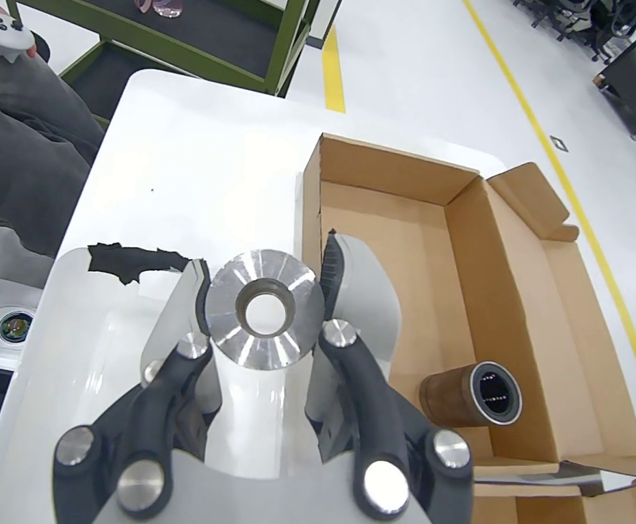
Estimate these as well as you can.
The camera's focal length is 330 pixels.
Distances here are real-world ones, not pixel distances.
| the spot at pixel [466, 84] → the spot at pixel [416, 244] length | 2.14 meters |
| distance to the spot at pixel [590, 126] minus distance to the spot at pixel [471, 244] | 2.12 meters |
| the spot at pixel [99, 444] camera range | 0.06 meters |
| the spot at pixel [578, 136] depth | 2.36 meters |
